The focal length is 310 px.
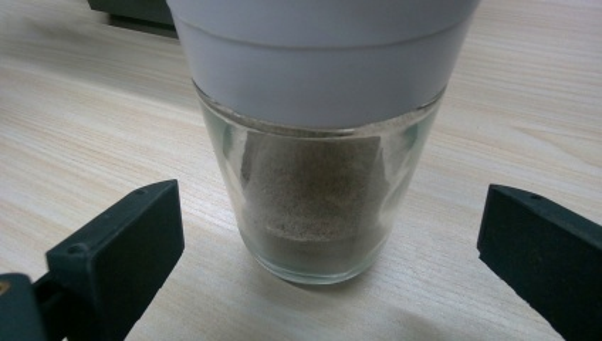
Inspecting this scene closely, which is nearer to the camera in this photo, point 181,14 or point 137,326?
point 181,14

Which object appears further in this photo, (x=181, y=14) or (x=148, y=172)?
(x=148, y=172)

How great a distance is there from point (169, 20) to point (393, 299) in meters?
0.271

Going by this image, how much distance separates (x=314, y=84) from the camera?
5.7cm

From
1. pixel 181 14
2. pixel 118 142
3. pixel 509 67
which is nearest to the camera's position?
pixel 181 14

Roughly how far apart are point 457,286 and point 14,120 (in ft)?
0.887

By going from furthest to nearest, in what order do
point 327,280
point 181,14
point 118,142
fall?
point 118,142
point 327,280
point 181,14

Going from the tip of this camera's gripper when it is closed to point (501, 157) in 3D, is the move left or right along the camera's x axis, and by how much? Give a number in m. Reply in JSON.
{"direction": "right", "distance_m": 0.102}

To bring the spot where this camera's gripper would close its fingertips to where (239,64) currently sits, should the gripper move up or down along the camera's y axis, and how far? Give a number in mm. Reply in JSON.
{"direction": "up", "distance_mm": 28}

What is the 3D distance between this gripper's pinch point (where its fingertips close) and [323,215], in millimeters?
26

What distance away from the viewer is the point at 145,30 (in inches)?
10.81

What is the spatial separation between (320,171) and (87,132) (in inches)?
7.01

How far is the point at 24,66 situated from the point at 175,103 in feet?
0.467

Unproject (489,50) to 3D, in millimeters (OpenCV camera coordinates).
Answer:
(150, -96, 243)

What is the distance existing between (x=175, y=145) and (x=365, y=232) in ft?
0.420

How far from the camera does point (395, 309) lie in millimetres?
118

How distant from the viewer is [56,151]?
17.8 cm

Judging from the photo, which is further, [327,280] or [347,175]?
[327,280]

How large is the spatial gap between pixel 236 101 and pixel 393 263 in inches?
3.93

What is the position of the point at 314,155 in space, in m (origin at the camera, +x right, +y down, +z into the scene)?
(0.003, -0.004, 0.071)

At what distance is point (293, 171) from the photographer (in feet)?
0.247

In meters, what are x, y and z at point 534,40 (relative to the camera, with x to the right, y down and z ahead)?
(0.193, -0.108, 0.252)

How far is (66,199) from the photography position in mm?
155

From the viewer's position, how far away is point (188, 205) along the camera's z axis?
0.499 feet

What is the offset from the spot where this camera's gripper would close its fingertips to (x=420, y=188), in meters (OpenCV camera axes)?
(0.052, 0.000, 0.044)

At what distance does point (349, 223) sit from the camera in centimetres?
9.2

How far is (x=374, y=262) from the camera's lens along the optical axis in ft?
0.404
